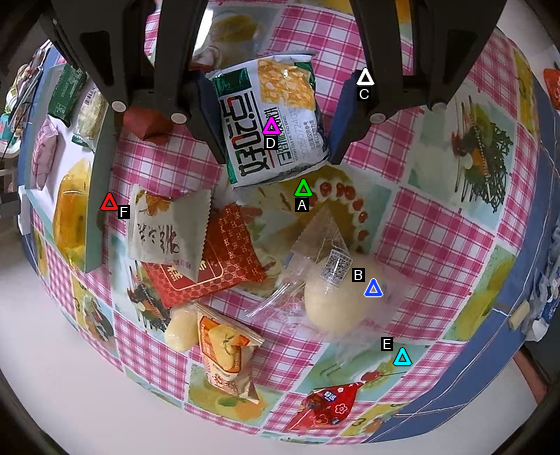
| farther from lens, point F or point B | Point F. |
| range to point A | 14.2 cm. |
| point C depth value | 6.1 cm. |
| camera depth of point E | 15.7 cm. |
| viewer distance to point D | 9.4 cm. |
